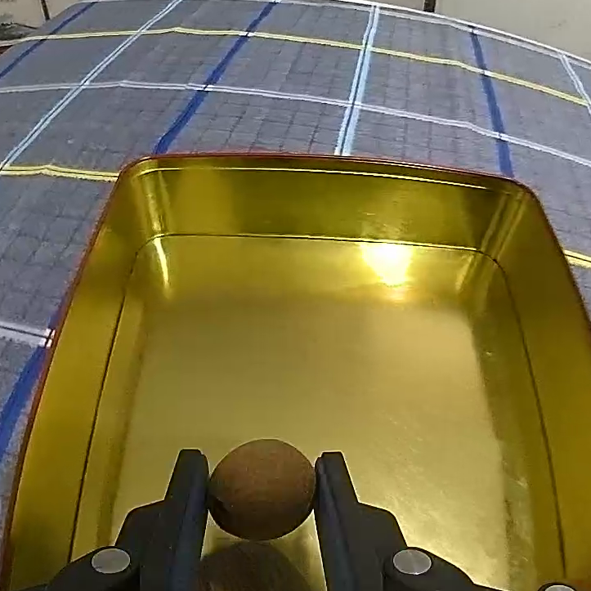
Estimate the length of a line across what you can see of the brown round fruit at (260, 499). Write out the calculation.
Physical size ≈ 2.4 cm
Endpoints: (255, 541), (268, 439)
Size in the image = √((268 − 255)² + (541 − 439)²) = 103 px
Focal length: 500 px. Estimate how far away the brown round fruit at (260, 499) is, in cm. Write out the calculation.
Depth = focal length × physical size / size in the image = 500 × 2.4 / 103 = 11.7 cm
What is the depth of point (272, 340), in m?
0.203
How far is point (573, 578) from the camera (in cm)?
13.5
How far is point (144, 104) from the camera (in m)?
0.314
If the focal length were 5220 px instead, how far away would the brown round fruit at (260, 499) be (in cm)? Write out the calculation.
Depth = focal length × physical size / size in the image = 5220 × 2.4 / 103 = 121.6 cm
